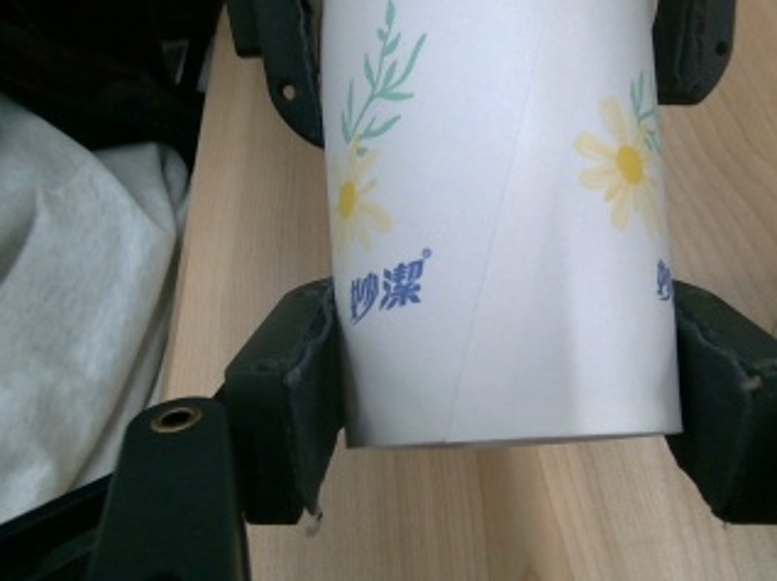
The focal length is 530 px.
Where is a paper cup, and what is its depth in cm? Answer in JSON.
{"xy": [497, 179], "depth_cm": 7.2}
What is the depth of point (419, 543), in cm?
16.8
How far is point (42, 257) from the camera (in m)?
0.215
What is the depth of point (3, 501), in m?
0.160
